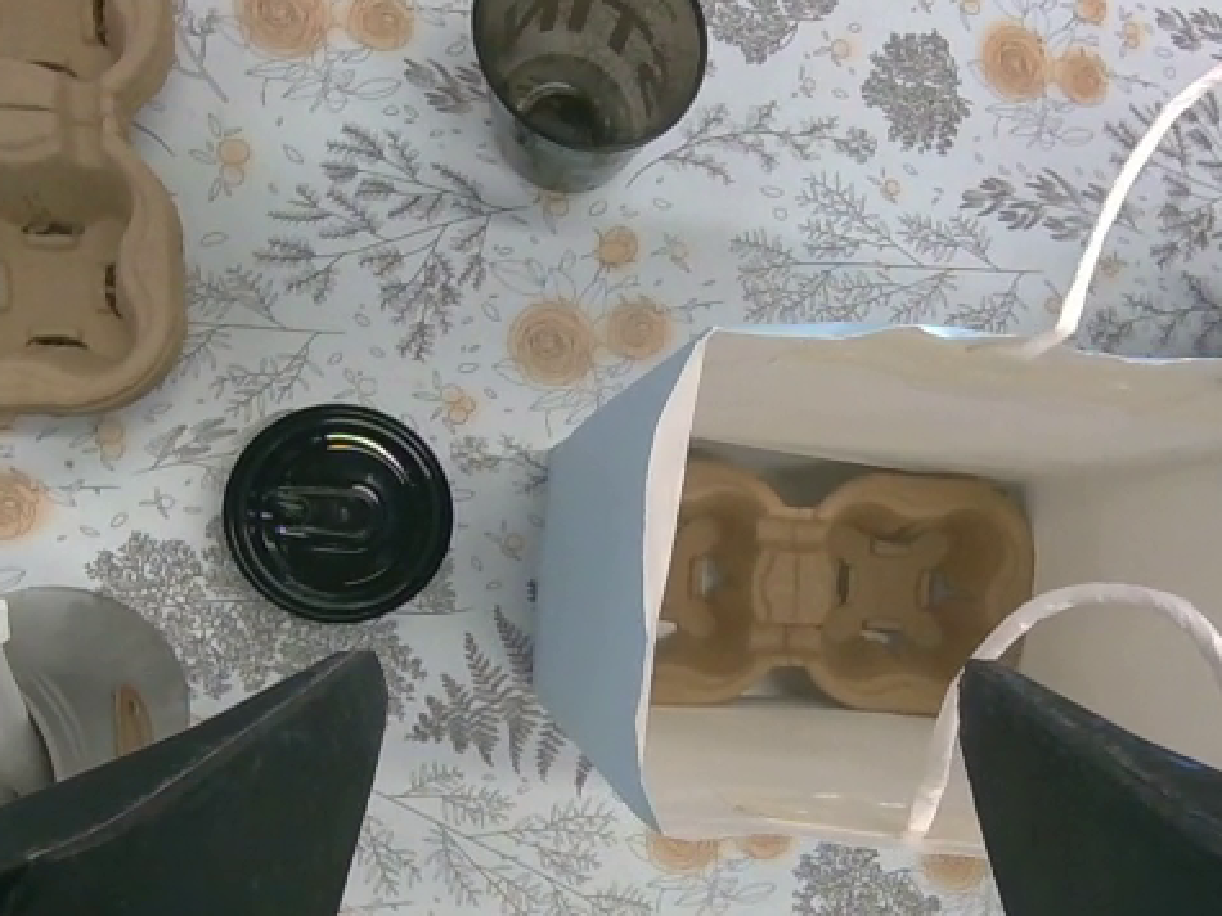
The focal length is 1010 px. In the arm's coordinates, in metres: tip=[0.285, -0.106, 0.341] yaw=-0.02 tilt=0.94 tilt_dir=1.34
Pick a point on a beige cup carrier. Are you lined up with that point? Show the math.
Beige cup carrier: at (29, 165)
Going straight down, the gripper lands at: (477, 619)
Error right in the image: about -0.170 m
Error up in the image: about 0.168 m
Image right, in the arm's axes = (cos(yaw), sin(yaw)) = (cos(-0.02), sin(-0.02)) = (1.000, -0.020)
Image up, in the arm's axes = (-sin(yaw), cos(yaw)) = (0.020, 1.000)
Move = error right * image right + error up * image up = -0.170 * (1.000, -0.020) + 0.168 * (0.020, 1.000) = (-0.167, 0.171) m
New position = tip + move = (0.285, -0.106) + (-0.167, 0.171) = (0.118, 0.065) m
Length of the move = sqrt((-0.167)^2 + 0.171^2) = 0.239 m
Lined up (within 0.02 m)? 0.239 >= 0.02, so no
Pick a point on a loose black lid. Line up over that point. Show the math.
Loose black lid: at (338, 513)
Going straight down, the gripper lands at: (477, 619)
Error right in the image: about -0.061 m
Error up in the image: about 0.045 m
Image right, in the arm's axes = (cos(yaw), sin(yaw)) = (cos(-0.02), sin(-0.02)) = (1.000, -0.020)
Image up, in the arm's axes = (-sin(yaw), cos(yaw)) = (0.020, 1.000)
Move = error right * image right + error up * image up = -0.061 * (1.000, -0.020) + 0.045 * (0.020, 1.000) = (-0.060, 0.046) m
New position = tip + move = (0.285, -0.106) + (-0.060, 0.046) = (0.225, -0.060) m
Length of the move = sqrt((-0.060)^2 + 0.046^2) = 0.076 m
Lined up to begin with (within 0.02 m)? 0.076 >= 0.02, so no
